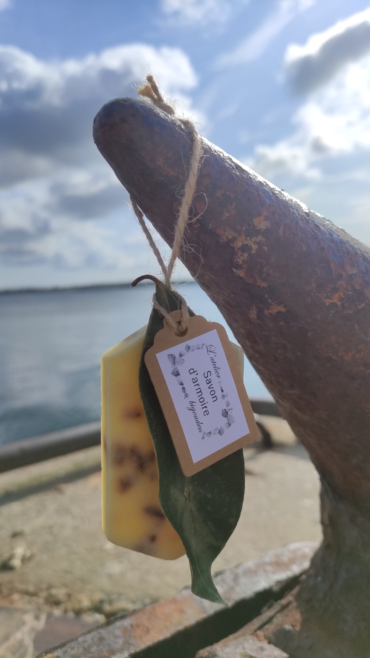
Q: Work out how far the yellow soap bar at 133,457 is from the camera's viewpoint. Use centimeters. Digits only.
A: 24.1
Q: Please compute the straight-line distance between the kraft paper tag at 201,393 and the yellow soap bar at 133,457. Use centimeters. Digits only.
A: 4.2
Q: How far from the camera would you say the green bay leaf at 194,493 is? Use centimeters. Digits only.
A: 23.2
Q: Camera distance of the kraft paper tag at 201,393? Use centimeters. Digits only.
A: 23.3
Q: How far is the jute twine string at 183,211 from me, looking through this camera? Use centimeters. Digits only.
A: 20.6
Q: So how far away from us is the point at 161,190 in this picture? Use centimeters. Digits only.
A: 21.2
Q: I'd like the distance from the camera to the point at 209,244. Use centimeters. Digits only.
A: 21.7
